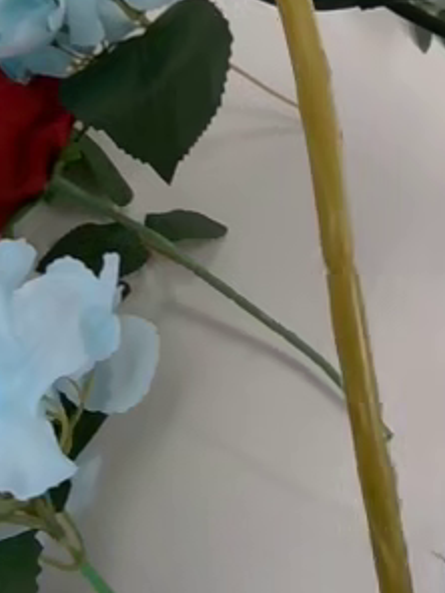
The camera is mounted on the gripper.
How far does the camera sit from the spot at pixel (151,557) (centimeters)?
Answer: about 36.9 cm
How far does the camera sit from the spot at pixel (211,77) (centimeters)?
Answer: about 35.7 cm
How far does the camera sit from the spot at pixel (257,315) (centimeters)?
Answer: about 44.5 cm
